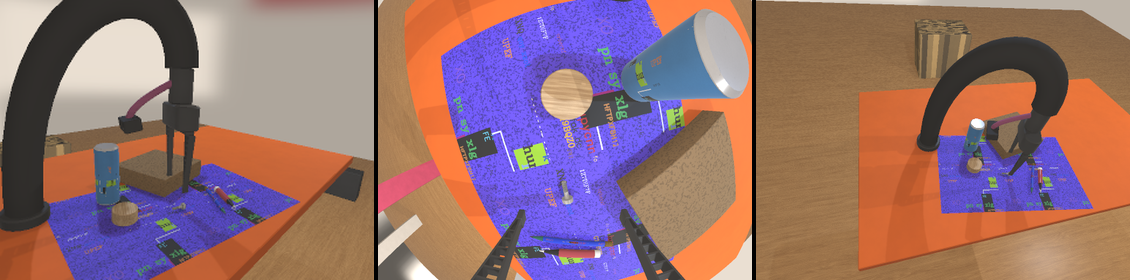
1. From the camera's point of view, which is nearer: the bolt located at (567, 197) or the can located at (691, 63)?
can
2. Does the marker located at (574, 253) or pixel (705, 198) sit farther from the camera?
marker located at (574, 253)
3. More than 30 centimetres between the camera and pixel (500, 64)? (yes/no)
No.
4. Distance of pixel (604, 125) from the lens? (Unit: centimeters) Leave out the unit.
18.4
